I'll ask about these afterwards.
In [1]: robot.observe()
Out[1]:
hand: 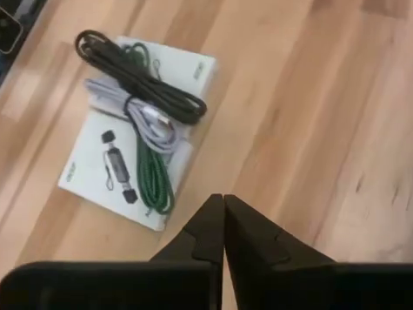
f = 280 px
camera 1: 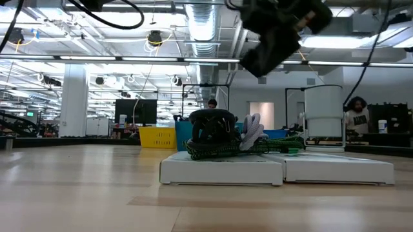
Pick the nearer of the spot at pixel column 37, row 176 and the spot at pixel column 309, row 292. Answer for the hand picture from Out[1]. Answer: The spot at pixel column 309, row 292.
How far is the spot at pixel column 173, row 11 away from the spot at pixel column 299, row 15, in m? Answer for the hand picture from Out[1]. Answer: Approx. 0.135 meters.
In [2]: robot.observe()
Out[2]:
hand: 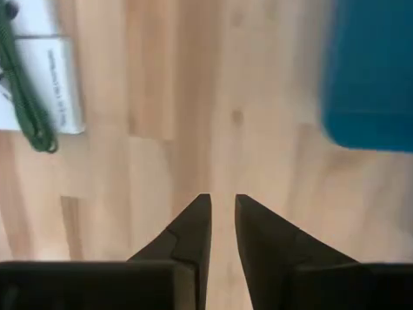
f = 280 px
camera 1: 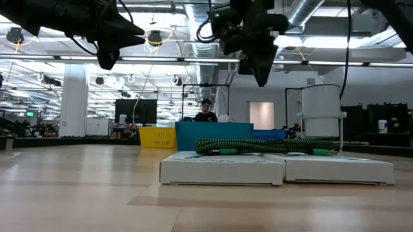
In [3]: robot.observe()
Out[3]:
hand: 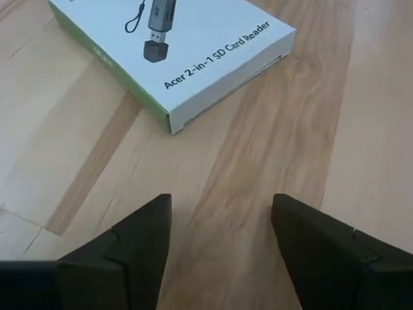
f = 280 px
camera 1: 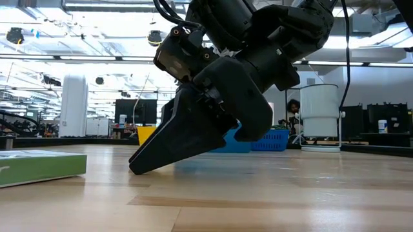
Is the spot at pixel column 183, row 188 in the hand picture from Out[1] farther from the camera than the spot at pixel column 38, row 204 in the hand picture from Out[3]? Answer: Yes.
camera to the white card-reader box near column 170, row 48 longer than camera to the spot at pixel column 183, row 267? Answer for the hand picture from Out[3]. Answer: Yes.
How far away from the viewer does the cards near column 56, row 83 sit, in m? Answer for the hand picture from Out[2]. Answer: Approx. 0.248 meters.
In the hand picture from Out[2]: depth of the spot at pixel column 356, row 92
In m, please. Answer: Approx. 0.221 meters.
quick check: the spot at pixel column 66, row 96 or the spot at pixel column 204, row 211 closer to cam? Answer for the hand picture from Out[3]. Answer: The spot at pixel column 204, row 211.
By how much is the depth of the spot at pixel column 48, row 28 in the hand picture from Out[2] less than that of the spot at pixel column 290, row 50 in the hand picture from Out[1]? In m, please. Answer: 0.039 meters.
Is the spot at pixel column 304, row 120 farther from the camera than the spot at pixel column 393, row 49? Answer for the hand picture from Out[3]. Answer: No.
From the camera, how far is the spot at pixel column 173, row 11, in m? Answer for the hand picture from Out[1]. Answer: Approx. 0.315 meters.
